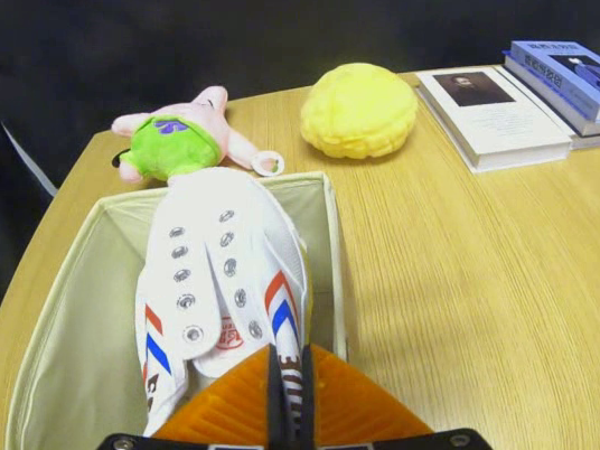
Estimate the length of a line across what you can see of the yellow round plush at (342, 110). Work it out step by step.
Actual size ≈ 15.4 cm
Edge pixels: (301, 110), (415, 110)
Size in pixels = 415 - 301 = 114 px
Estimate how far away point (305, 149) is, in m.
0.56
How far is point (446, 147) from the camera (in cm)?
49.4
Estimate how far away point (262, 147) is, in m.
0.59
